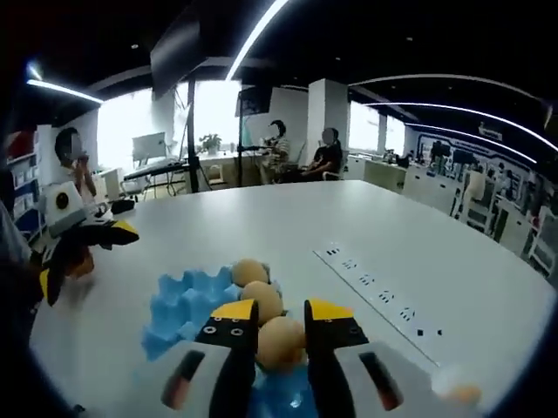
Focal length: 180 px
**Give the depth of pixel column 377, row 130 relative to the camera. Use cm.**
Roughly 487.6 cm from the viewpoint.

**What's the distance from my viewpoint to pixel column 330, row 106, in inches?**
Somewhere near 140.0 in.

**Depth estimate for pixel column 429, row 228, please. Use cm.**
Looks like 39.7 cm.

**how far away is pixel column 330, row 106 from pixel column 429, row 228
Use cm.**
I get 411.6 cm.

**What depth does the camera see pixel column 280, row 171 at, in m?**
Maybe 2.363 m.

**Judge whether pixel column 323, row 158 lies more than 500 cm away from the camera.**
No.

